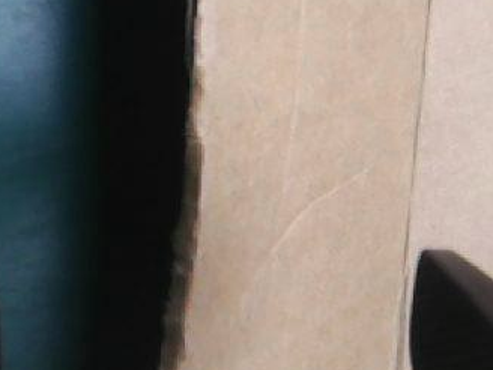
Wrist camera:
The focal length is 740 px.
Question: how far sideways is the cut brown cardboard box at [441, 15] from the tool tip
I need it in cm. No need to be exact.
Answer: 7 cm right.

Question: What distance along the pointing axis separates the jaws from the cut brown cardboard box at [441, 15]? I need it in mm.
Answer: 103 mm.

